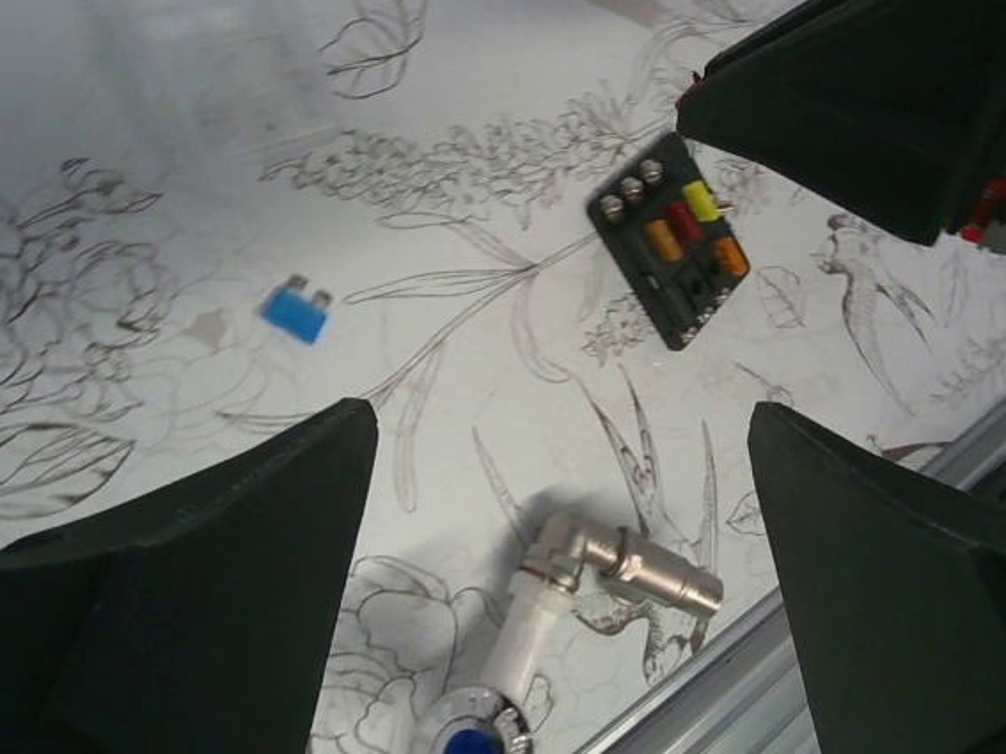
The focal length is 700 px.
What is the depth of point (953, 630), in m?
0.071
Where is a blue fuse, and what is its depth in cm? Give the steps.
Location: (297, 314)
Opposite edges: (274, 293), (323, 321)
Size in pixels = √((323 - 274)² + (321 - 293)²) = 56 px
Physical size ≈ 1.9 cm
Distance from the camera = focal length × physical size / size in pixels = 700 × 1.9 / 56 = 23.8 cm
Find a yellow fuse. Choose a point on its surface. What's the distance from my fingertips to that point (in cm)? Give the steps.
Where the fingertips would meet: at (539, 414), depth ≈ 15.0 cm
Yellow fuse: at (696, 194), depth ≈ 31.3 cm
Ahead = object depth - fingertip depth = 31.3 - 15.0 = 16.3 cm
Right of the fingertips ≈ 6.4 cm
Down from the fingertips ≈ -7.9 cm
Straight-line distance = √(ahead² + right² + down²) = √(16.3² + 6.4² + (-7.9)²) = 19.2 cm
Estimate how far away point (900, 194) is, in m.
0.181
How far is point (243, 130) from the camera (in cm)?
23.0
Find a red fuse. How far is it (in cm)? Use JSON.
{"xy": [683, 226], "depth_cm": 30.8}
